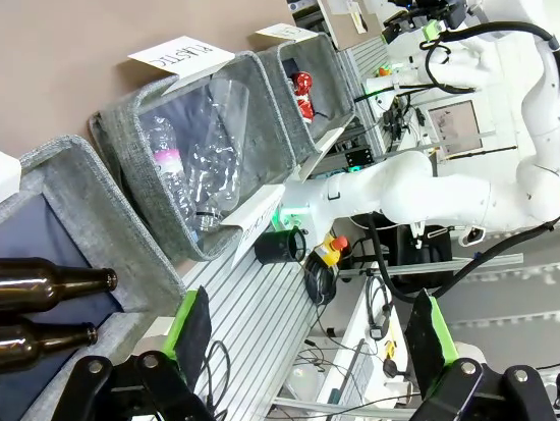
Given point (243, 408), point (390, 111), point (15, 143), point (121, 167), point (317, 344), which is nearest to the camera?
point (15, 143)

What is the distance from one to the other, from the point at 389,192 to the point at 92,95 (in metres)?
0.653

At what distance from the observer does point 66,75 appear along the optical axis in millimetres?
404

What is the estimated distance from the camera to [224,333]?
784 mm

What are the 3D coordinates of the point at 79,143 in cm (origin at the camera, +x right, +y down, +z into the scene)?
(-19.7, -6.8, 32.3)

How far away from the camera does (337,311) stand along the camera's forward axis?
4.062 ft

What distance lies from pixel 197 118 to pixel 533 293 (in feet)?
11.801

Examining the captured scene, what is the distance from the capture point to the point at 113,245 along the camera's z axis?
1.299 ft

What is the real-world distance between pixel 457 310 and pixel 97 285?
12.049 feet

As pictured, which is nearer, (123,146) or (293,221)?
(123,146)

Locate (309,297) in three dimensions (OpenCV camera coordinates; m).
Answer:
(0.090, 0.270, 1.121)

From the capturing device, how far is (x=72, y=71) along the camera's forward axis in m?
0.413

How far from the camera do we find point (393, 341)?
1.413 meters

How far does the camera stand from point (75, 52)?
0.418 m

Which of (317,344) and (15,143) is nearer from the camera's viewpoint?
(15,143)

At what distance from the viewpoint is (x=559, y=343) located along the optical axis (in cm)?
231.6

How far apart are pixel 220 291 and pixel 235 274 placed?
0.072 m
